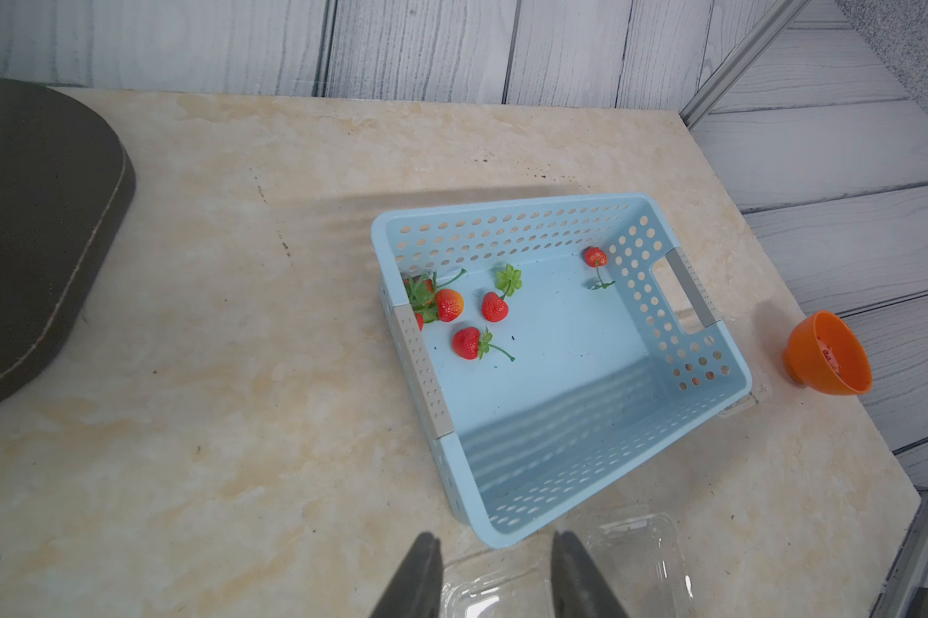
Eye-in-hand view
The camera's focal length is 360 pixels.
[request] Report the distance the light blue basket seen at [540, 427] lies ahead of the fingertips along the gripper's heading. Report lengths in meters. Number only.
[reply] 0.182
[request] How far laterally do the gripper fingers have to travel to be aligned with the light blue basket, in meters?
[reply] 0.051 to the right
[request] Looking down the gripper's axis, how far ahead of the tips is the strawberry seen at [472, 344], in meters? Number only.
[reply] 0.200
